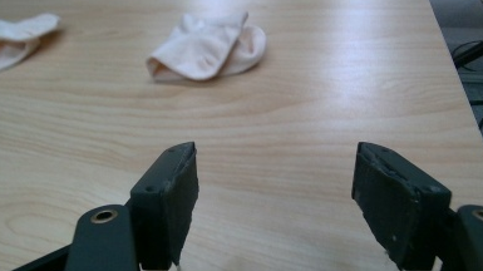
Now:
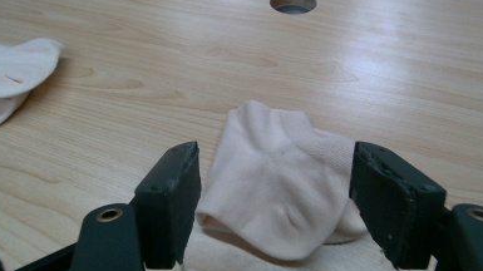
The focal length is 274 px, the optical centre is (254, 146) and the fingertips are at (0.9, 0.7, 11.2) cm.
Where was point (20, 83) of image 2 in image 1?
[32, 34]
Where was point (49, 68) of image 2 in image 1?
[52, 25]
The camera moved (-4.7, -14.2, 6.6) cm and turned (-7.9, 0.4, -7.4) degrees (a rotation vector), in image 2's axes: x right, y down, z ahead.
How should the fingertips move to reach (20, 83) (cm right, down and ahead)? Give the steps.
Same point in image 1: (32, 34)
Lens distortion: small
Without the rotation = (32, 34) rotated by (7.9, -0.4, 7.4) degrees = (31, -45)
Shift in y = -45 - 83 = -128 px
Pixels from centre = -45 - 146 = -191 px
Depth = (focal length * move down - pixels from centre * move ahead) / shift = (274 * (-14.2) - (-191) * 6.6) / (-128) = (-3890.8 - (-1260.6)) / (-128) = -2630.2 / (-128) = 20.5 cm
Right of the camera: about -17.7 cm
Down from the camera: about -4.8 cm
From the fingertips = (right, down, depth) - fingertips = (-17.7, -4.8, 20.5) - (0.9, 0.7, 11.2) = (-18.6, -5.5, 9.3) cm
Between the fingers? no
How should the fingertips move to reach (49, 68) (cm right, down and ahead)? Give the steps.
Same point in image 1: (52, 25)
Lens distortion: small
Without the rotation = (52, 25) rotated by (7.9, -0.4, 7.4) degrees = (53, -53)
Shift in y = -53 - 68 = -121 px
Pixels from centre = -53 - 146 = -199 px
Depth = (focal length * move down - pixels from centre * move ahead) / shift = (274 * (-14.2) - (-199) * 6.6) / (-121) = (-3890.8 - (-1313.4)) / (-121) = -2577.4 / (-121) = 21.3 cm
Right of the camera: about -16.1 cm
Down from the camera: about -6.2 cm
From the fingertips = (right, down, depth) - fingertips = (-16.1, -6.2, 21.3) - (0.9, 0.7, 11.2) = (-17.0, -6.9, 10.1) cm
Between the fingers? no
